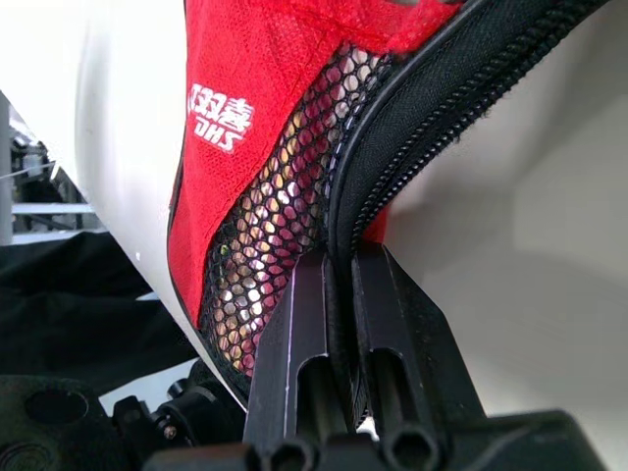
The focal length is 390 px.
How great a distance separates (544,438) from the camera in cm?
4.5

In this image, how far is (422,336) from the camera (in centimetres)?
6.4

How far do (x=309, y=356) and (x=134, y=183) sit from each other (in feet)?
0.65

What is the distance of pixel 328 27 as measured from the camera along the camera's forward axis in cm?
7.9

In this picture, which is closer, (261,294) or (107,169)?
(261,294)

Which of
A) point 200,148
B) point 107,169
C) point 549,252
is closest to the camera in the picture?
point 549,252

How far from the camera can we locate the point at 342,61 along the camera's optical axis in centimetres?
7.9

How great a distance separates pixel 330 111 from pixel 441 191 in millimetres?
35

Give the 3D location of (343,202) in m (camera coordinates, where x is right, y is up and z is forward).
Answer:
(0.007, 0.007, 0.082)

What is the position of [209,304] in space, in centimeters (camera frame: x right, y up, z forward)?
(-2.9, -2.1, 11.5)

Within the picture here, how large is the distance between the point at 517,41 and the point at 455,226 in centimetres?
4.4

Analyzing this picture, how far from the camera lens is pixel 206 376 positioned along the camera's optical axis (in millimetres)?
277

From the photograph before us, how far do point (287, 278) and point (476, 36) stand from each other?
6.4cm

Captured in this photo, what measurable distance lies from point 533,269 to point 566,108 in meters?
0.04

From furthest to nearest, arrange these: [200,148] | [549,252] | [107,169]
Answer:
[107,169], [200,148], [549,252]

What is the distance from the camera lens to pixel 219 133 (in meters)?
0.10

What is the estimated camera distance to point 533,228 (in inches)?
3.32

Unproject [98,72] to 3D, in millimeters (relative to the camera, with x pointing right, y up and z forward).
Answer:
(-144, 112, 262)

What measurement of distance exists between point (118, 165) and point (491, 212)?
0.23 meters

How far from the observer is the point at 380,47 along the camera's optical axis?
7.4 centimetres

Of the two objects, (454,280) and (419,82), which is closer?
(419,82)

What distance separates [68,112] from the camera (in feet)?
1.00

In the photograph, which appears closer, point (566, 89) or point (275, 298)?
point (566, 89)
